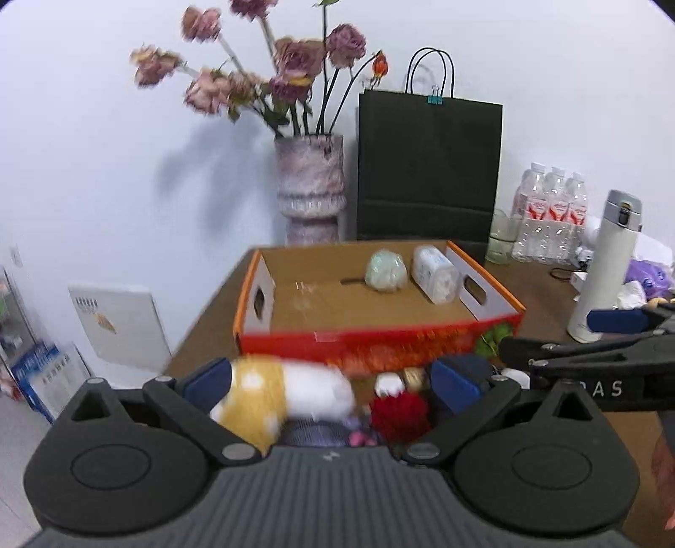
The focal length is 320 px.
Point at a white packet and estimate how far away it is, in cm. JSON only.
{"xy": [434, 274], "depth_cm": 44.0}
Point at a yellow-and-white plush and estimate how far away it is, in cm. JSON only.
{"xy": [278, 396], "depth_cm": 25.3}
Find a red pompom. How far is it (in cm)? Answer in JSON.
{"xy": [400, 411], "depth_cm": 25.0}
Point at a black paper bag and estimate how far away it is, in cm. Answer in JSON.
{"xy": [427, 169], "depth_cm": 49.2}
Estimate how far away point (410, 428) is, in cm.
24.0
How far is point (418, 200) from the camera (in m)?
0.52
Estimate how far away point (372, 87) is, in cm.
51.3
